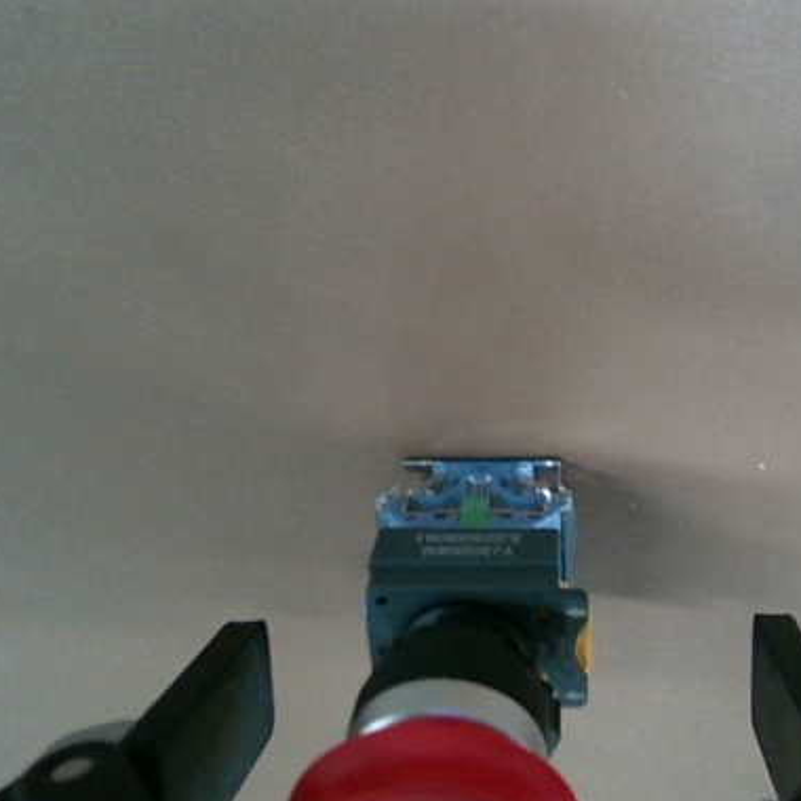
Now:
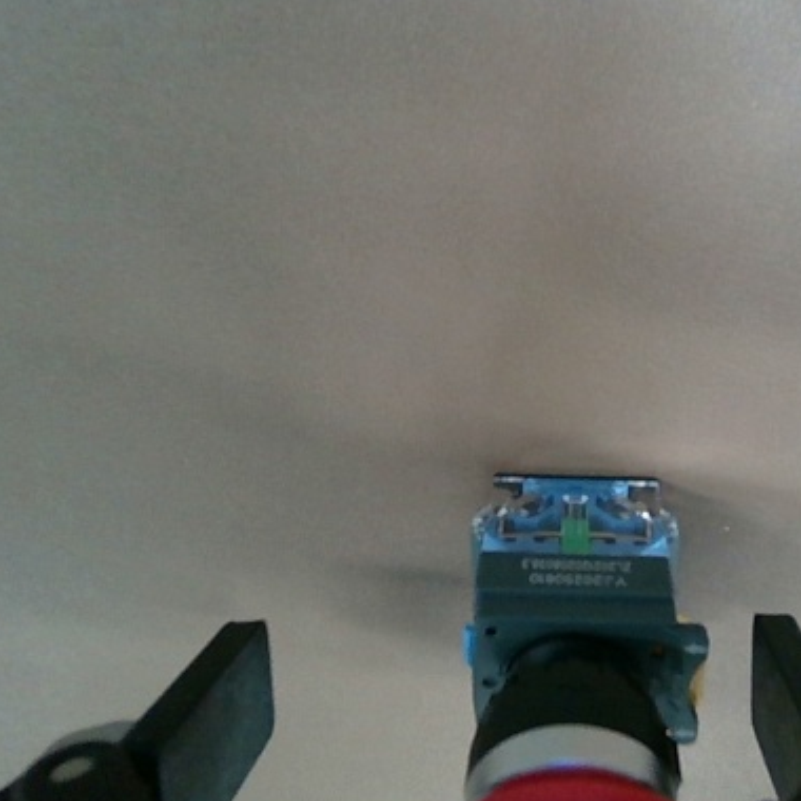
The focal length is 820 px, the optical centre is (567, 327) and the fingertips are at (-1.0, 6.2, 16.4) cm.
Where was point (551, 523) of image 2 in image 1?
[453, 502]
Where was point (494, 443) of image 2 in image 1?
[406, 430]
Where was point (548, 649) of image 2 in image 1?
[434, 615]
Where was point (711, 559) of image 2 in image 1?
[617, 535]
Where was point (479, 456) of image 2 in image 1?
[391, 442]
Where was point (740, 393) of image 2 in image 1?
[634, 372]
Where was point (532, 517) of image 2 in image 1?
[436, 496]
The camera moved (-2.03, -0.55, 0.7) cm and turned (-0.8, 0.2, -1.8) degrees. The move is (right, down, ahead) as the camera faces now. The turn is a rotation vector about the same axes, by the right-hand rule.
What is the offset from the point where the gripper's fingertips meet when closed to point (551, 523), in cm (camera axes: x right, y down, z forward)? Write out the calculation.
In image 1: (453, 502)
Lens distortion: small
With the camera's turn undone = (453, 502) rotated by (0.8, -0.2, 1.8) degrees = (445, 486)
Parallax in x = 445 - 551 = -106 px
Pixels from centre = 445 - 567 = -122 px
Depth = (focal length * move right - pixels from centre * move ahead) / parallax = (820 * (-2.03) - (-122) * 0.7) / (-106) = (-1664.6 - (-85.4)) / (-106) = -1579.2 / (-106) = 14.9 cm
Right of the camera = (x - centre x) * depth / focal length = (551 - 567) * 14.9 / 820 = -0.3 cm
Down from the camera = (y - centre y) * depth / focal length = (523 - 327) * 14.9 / 820 = 3.6 cm
From the fingertips = (right, down, depth) - fingertips = (-0.3, 3.6, 14.9) - (-1.0, 6.2, 16.4) = (0.7, -2.6, -1.5) cm
Would the fingertips close on that exact spot? no
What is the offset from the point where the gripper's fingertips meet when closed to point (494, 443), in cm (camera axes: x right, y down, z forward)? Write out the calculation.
In image 1: (406, 430)
Lens distortion: small
With the camera's turn undone = (406, 430) rotated by (0.8, -0.2, 1.8) degrees = (400, 413)
Parallax in x = 400 - 494 = -94 px
Pixels from centre = 400 - 567 = -167 px
Depth = (focal length * move right - pixels from centre * move ahead) / parallax = (820 * (-2.03) - (-167) * 0.7) / (-94) = (-1664.6 - (-116.9)) / (-94) = -1547.7 / (-94) = 16.5 cm
Right of the camera = (x - centre x) * depth / focal length = (494 - 567) * 16.5 / 820 = -1.5 cm
Down from the camera = (y - centre y) * depth / focal length = (443 - 327) * 16.5 / 820 = 2.3 cm
From the fingertips = (right, down, depth) - fingertips = (-1.5, 2.3, 16.5) - (-1.0, 6.2, 16.4) = (-0.5, -3.9, 0.1) cm
Would the fingertips close on that exact spot? no
